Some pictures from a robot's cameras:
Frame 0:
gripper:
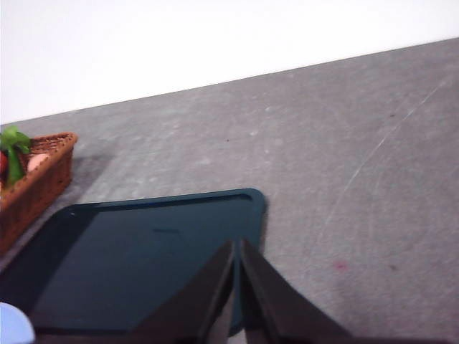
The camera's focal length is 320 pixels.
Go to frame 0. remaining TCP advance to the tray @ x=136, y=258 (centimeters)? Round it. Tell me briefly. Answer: 15 centimeters forward.
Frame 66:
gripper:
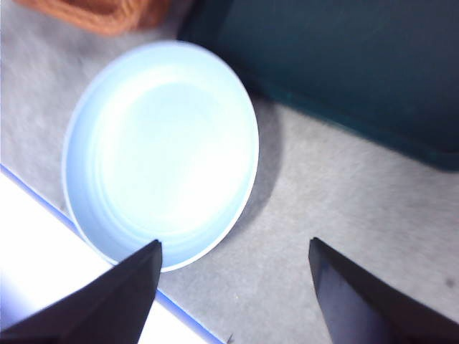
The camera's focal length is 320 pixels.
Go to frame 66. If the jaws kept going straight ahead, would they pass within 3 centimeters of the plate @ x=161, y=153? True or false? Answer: False.
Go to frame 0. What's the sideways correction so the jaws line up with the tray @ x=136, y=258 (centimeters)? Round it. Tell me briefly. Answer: 9 centimeters to the left or so.
